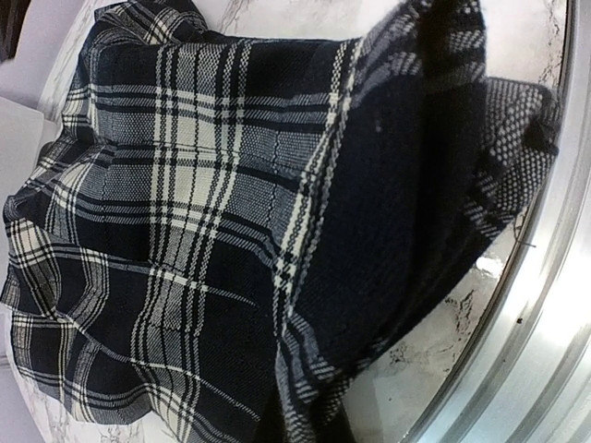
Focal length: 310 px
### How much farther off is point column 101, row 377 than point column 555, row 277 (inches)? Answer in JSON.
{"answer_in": 1.7}

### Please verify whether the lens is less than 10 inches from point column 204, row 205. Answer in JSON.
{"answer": true}

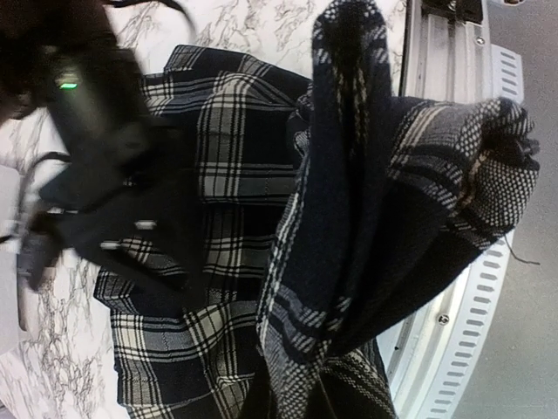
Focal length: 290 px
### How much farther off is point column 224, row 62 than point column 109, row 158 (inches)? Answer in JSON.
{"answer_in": 5.4}

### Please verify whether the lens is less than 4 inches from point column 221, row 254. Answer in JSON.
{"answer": false}

